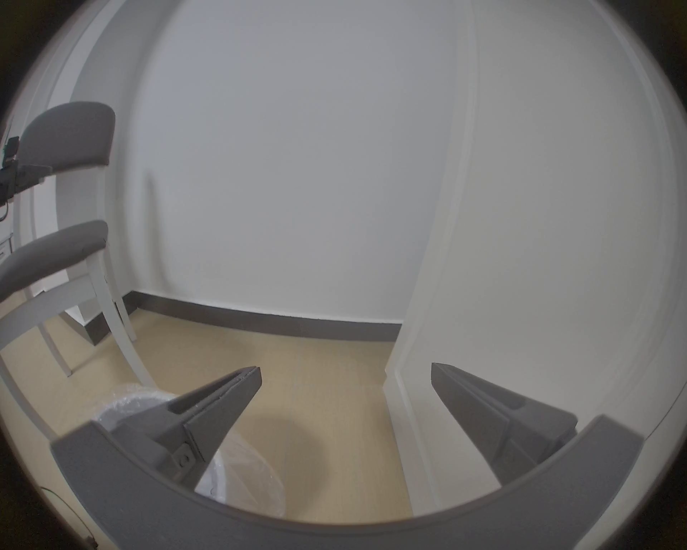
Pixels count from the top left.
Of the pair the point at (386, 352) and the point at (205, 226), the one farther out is the point at (386, 352).
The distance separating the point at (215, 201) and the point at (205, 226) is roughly 0.09 m.
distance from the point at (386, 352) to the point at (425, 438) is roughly 0.42 m
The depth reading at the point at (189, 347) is 0.50 m.
